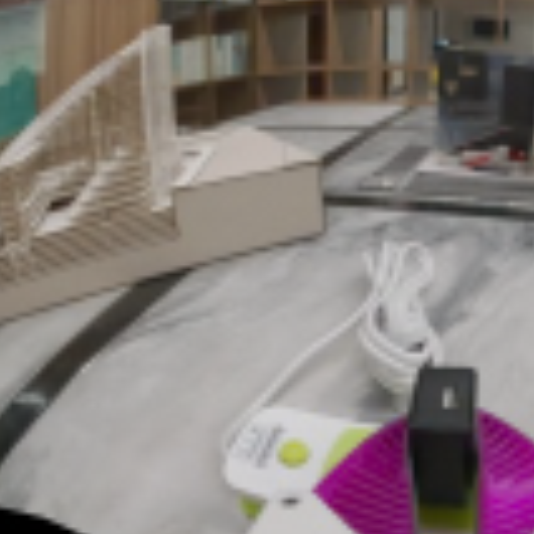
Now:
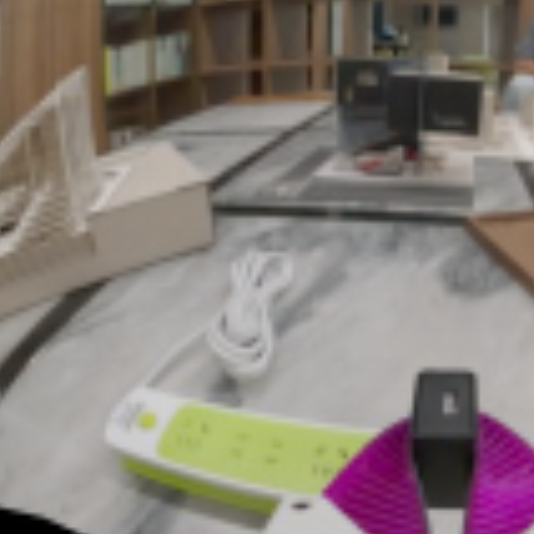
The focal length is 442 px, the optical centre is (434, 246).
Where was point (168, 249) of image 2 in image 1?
[269, 236]
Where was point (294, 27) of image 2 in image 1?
[355, 32]
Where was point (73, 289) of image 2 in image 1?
[145, 278]
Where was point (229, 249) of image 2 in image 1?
[342, 240]
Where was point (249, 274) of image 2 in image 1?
[392, 265]
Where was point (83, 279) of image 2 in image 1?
[158, 267]
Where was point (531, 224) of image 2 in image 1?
out of view
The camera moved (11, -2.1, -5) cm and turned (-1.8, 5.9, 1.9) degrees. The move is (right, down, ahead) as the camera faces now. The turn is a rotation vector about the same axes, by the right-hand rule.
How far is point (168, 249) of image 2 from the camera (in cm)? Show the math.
In image 1: (269, 236)
Lens distortion: too large to triangulate
Depth by eye ≈ 48.5 cm
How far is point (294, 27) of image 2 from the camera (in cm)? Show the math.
In image 1: (355, 32)
Lens distortion: too large to triangulate
Depth by eye ≈ 291.2 cm
